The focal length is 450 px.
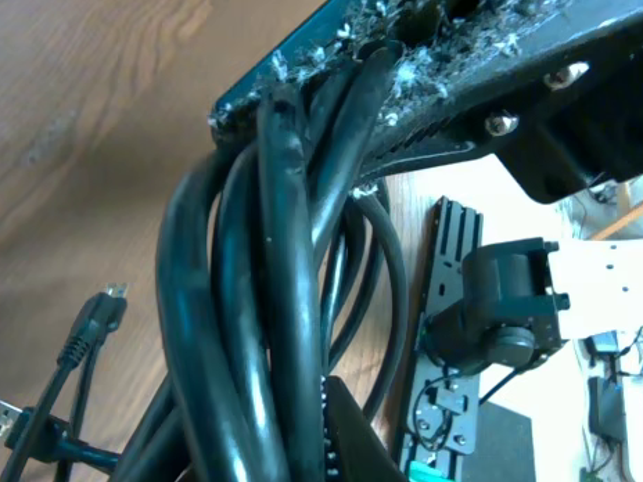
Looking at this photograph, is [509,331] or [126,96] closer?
[509,331]

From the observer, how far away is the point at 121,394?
14.12 inches

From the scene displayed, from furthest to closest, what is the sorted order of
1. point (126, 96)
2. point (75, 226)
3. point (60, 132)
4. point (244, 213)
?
point (126, 96), point (60, 132), point (75, 226), point (244, 213)

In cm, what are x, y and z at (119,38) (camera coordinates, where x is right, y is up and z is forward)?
(-26.0, 26.2, 56.5)

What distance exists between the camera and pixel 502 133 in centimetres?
11.6

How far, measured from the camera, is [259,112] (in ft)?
0.257

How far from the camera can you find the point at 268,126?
0.249ft

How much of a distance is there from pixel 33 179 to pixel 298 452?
1.529ft

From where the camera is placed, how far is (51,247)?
0.399 metres

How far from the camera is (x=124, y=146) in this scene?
0.483 meters

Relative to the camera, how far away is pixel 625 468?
5.081 feet

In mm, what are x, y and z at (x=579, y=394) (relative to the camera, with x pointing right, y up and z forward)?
(929, -553, 1654)

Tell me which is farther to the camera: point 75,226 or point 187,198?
point 75,226

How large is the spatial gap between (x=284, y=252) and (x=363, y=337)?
16.21 inches

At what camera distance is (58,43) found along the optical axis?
0.526m

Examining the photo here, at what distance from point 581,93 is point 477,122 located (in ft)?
0.093

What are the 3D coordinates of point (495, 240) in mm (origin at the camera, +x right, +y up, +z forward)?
(229, 1, 606)

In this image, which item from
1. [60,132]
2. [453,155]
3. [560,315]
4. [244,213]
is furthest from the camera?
[60,132]

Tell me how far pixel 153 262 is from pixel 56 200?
113 millimetres

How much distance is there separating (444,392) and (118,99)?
1.563ft

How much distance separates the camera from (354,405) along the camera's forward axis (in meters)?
0.080

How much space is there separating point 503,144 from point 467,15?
52mm

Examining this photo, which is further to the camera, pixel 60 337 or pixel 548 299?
pixel 60 337
